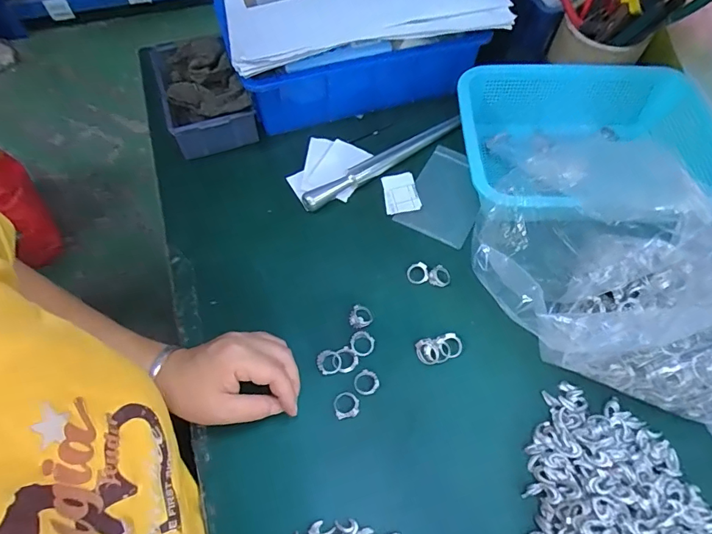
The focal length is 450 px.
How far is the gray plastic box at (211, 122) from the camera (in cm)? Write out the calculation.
Endpoints: (190, 38), (218, 154)
True size ≈ 14.3 cm
Apparent size = √((218 - 190)² + (154 - 38)²) = 119 px
Depth = focal length × true size / apparent size = 450 × 14.3 / 119 = 54.1 cm
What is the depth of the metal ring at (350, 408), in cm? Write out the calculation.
Endpoints: (345, 391), (345, 419)
True size ≈ 2.5 cm
Apparent size = 419 - 391 = 28 px
Depth = focal length × true size / apparent size = 450 × 2.5 / 28 = 40.2 cm
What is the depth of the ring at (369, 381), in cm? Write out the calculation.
Endpoints: (365, 369), (365, 395)
True size ≈ 2.4 cm
Apparent size = 395 - 369 = 26 px
Depth = focal length × true size / apparent size = 450 × 2.4 / 26 = 41.5 cm
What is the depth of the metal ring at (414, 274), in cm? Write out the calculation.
Endpoints: (418, 261), (418, 284)
True size ≈ 2.4 cm
Apparent size = 284 - 261 = 23 px
Depth = focal length × true size / apparent size = 450 × 2.4 / 23 = 47.0 cm
